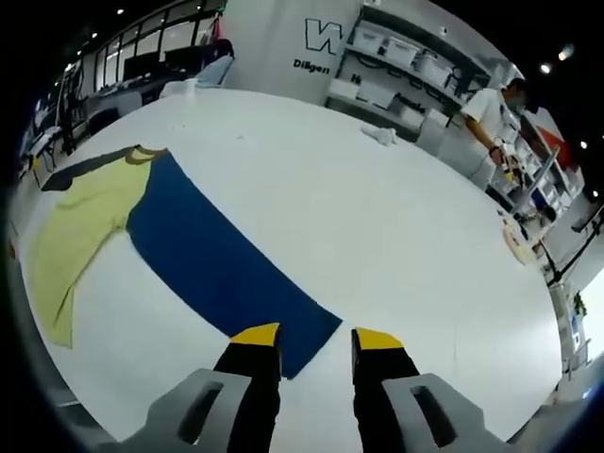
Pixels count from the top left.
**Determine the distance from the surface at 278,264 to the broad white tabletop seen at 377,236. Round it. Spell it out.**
seventeen centimetres

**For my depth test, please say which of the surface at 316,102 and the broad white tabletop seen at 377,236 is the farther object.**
the surface at 316,102

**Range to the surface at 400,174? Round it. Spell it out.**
fifty-two centimetres

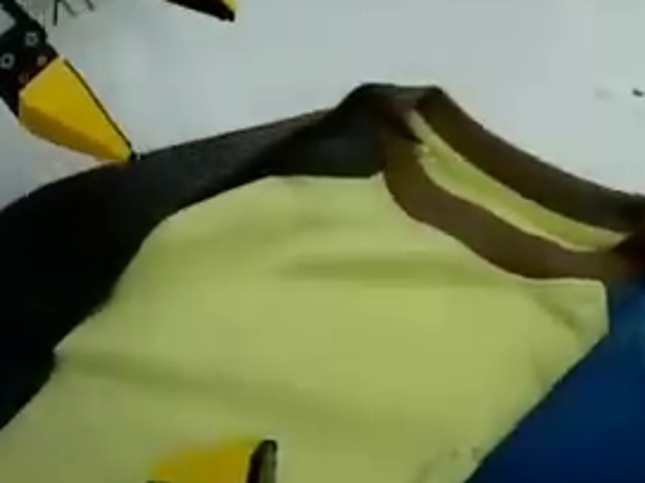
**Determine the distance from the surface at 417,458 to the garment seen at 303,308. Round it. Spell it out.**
seven centimetres

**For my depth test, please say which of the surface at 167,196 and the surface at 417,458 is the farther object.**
the surface at 167,196

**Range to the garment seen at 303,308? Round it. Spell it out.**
eighteen centimetres

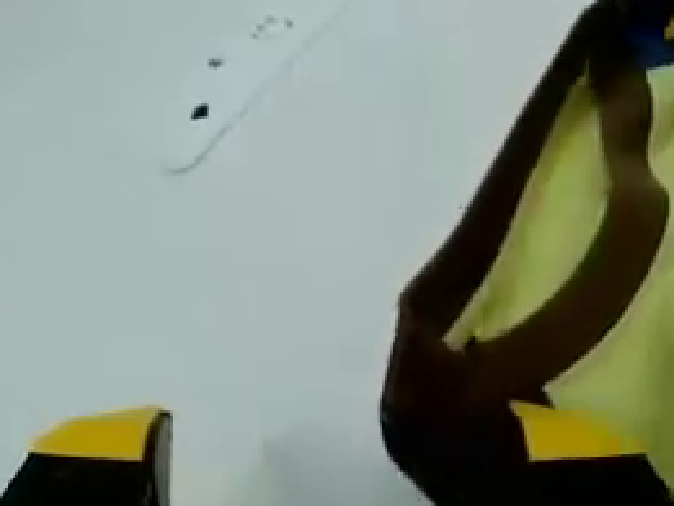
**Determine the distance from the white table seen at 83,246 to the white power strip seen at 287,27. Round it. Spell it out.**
fifteen centimetres

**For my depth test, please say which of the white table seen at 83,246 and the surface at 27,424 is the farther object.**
the white table seen at 83,246

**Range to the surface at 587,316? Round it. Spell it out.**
fourteen centimetres

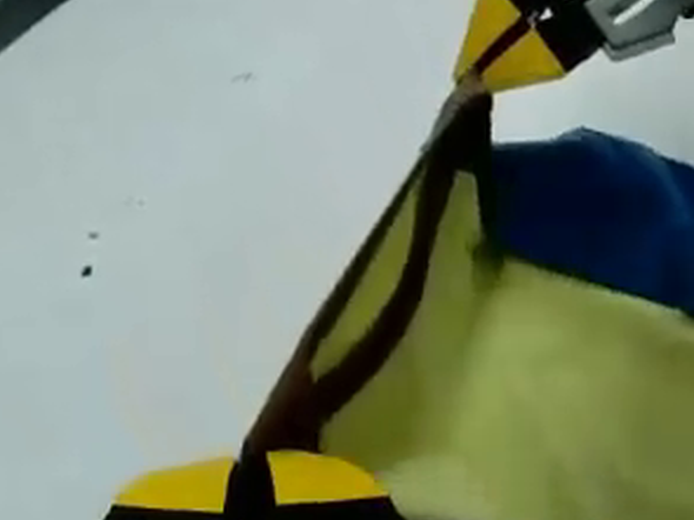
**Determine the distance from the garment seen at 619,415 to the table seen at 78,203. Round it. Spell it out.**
thirty-nine centimetres

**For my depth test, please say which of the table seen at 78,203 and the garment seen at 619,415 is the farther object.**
the table

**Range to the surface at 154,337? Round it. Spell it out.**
twenty-seven centimetres

